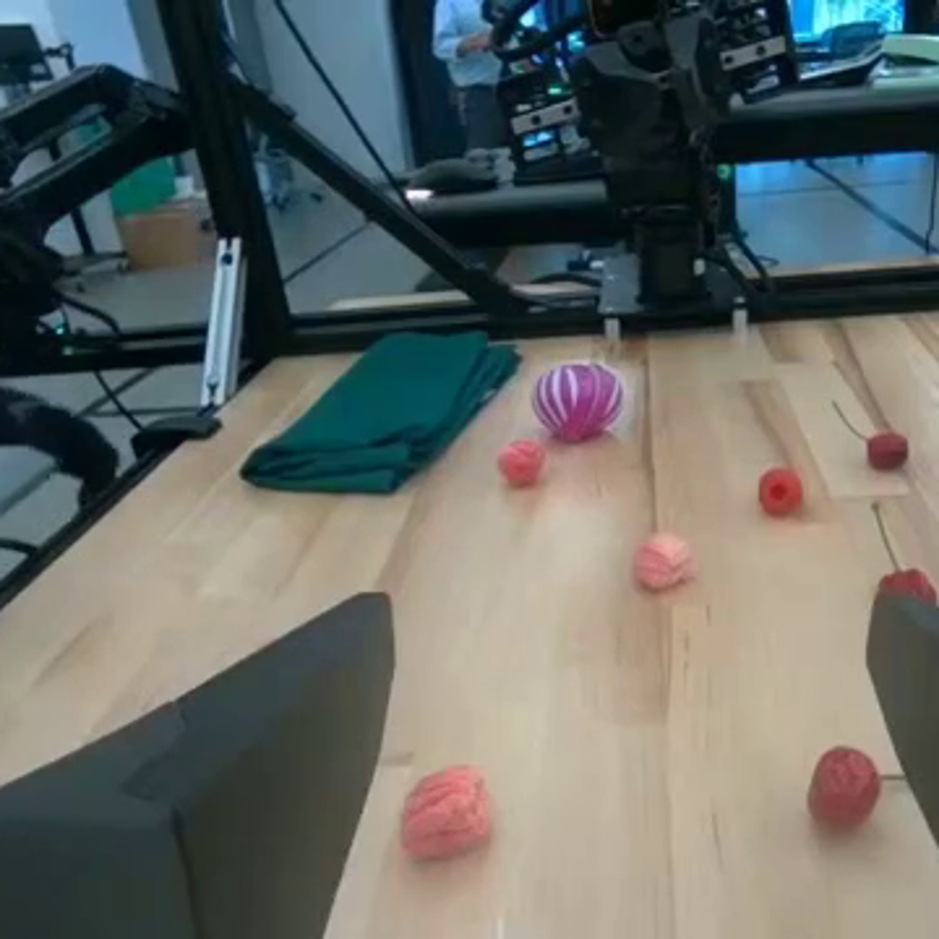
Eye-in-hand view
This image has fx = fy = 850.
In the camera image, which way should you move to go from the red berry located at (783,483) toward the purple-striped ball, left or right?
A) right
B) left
B

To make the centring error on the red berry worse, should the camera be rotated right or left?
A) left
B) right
A

